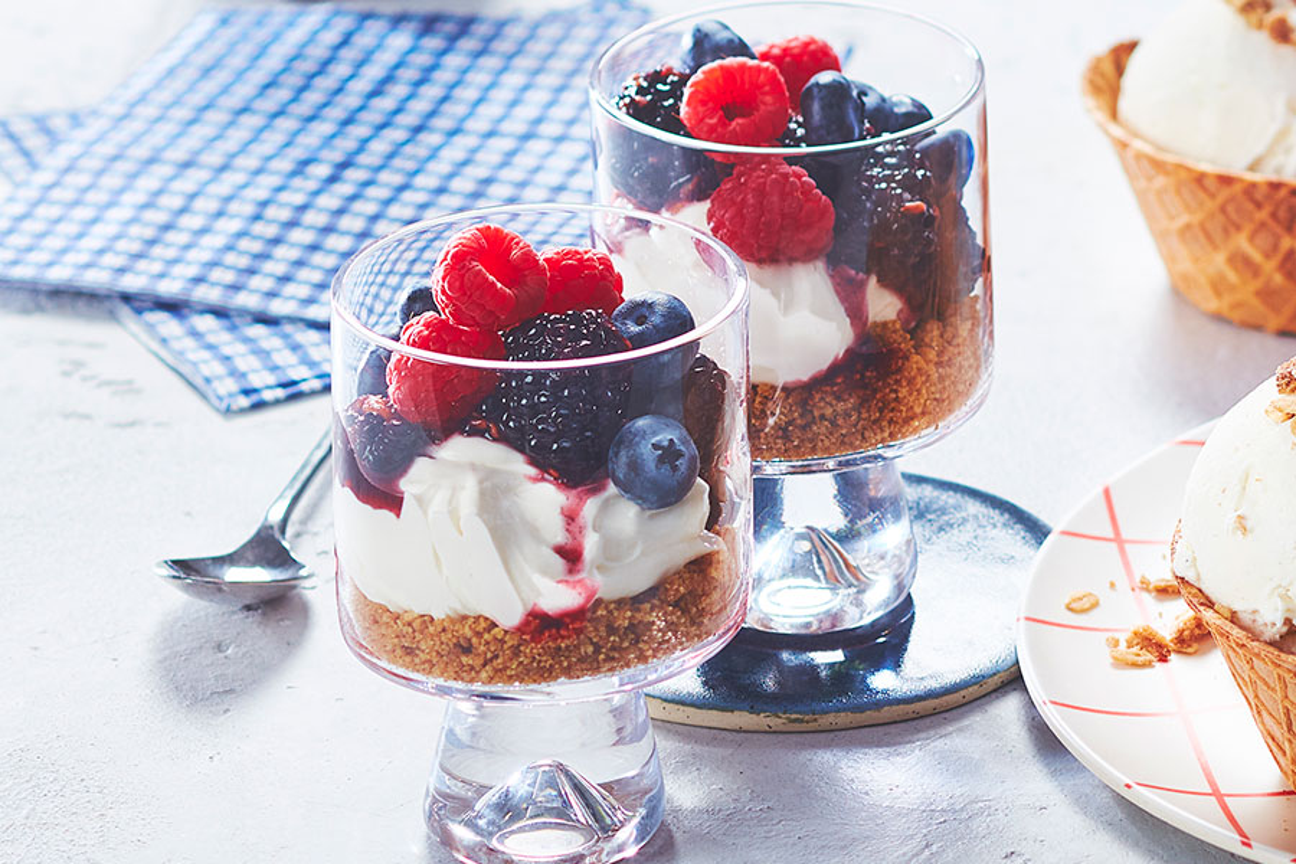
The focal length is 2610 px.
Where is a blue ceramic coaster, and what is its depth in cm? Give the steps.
Position in the image: (887, 655)
Edges: (657, 719), (1046, 534)
Apparent size = √((1046 − 657)² + (719 − 534)²) = 431 px
Real size ≈ 9.6 cm
Depth = focal length × real size ÷ apparent size = 2610 × 9.6 ÷ 431 = 58.1 cm
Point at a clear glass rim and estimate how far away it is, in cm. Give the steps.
Position in the image: (540, 366)
Edges: (333, 291), (745, 285)
Apparent size = √((745 − 333)² + (291 − 285)²) = 412 px
Real size ≈ 7.8 cm
Depth = focal length × real size ÷ apparent size = 2610 × 7.8 ÷ 412 = 49.4 cm
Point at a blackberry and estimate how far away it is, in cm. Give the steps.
Position in the image: (562, 396)
Edges: (558, 477), (569, 313)
Apparent size = √((569 − 558)² + (477 − 313)²) = 164 px
Real size ≈ 3.0 cm
Depth = focal length × real size ÷ apparent size = 2610 × 3.0 ÷ 164 = 47.7 cm
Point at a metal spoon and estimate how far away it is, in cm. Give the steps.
Position in the image: (255, 555)
Edges: (200, 599), (331, 448)
Apparent size = √((331 − 200)² + (599 − 448)²) = 200 px
Real size ≈ 4.7 cm
Depth = focal length × real size ÷ apparent size = 2610 × 4.7 ÷ 200 = 61.3 cm
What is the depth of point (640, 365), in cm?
47.7
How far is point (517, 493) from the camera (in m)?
0.480
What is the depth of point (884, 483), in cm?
60.9
